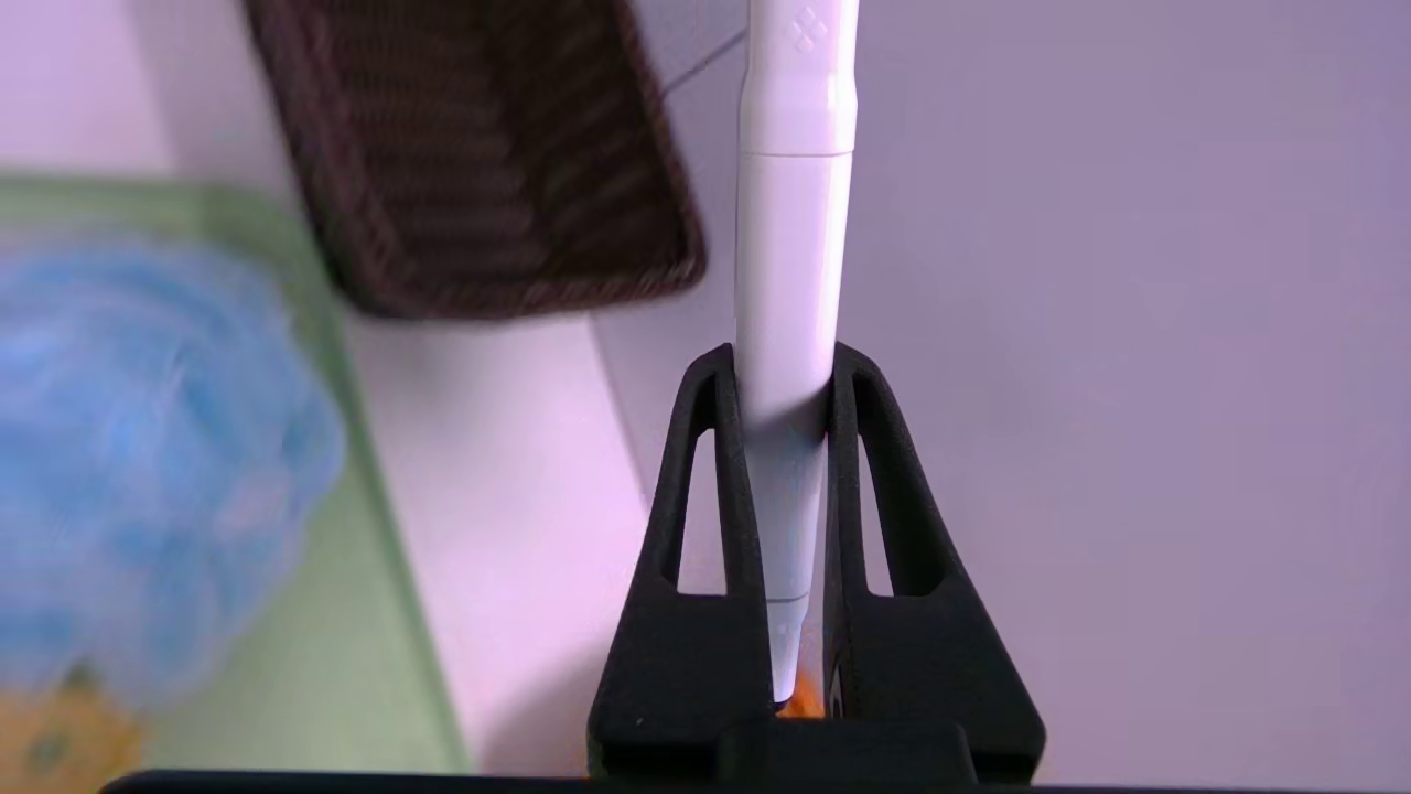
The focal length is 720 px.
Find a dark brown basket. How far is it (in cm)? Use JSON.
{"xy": [497, 196], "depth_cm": 41.6}
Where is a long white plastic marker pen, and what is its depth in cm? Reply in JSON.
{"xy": [800, 92], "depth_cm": 9.3}
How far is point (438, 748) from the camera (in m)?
0.32
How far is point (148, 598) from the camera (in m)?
0.18
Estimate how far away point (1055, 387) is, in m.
0.30
